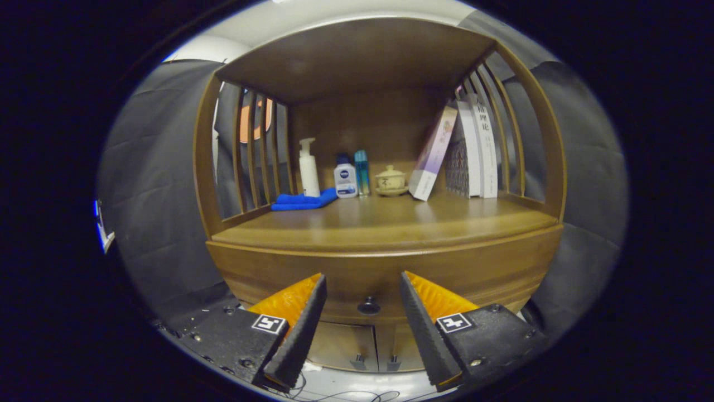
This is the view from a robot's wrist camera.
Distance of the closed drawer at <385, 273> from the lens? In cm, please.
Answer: Roughly 17.7 centimeters
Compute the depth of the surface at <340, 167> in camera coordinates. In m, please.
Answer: Roughly 0.475 meters
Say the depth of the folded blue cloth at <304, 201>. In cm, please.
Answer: Roughly 39.8 centimeters
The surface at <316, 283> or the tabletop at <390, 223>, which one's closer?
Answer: The surface at <316, 283>
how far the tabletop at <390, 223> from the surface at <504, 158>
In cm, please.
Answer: Roughly 27.4 centimeters
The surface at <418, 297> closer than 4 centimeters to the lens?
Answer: No
